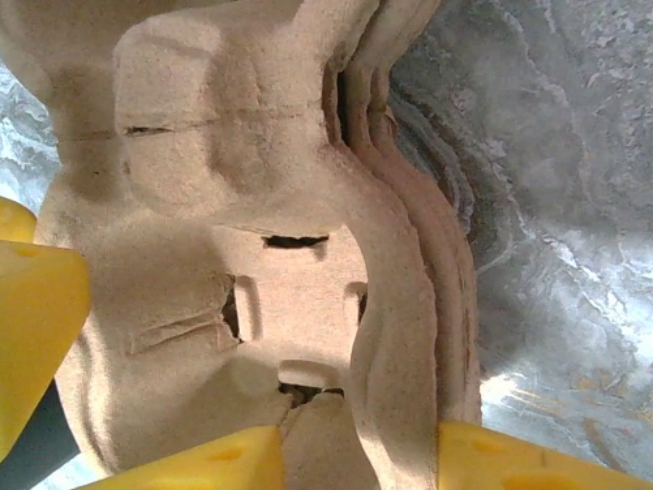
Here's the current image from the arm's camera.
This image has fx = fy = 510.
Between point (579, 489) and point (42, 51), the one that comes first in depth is point (579, 489).
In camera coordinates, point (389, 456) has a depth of 0.095 meters.
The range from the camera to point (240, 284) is 0.158 meters.
